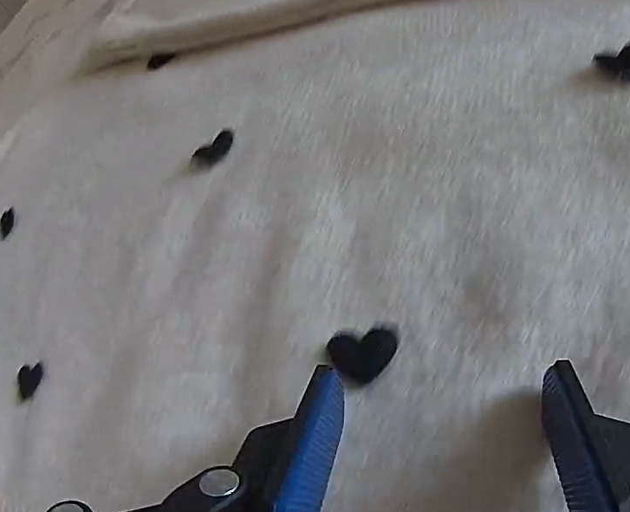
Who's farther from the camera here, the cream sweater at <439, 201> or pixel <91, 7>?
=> Pixel <91, 7>
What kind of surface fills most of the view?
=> It is a soft, cream-coloured fabric with a scattered dark pattern.
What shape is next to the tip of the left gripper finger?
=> A black heart
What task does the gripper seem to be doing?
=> Handling or grasping fabric
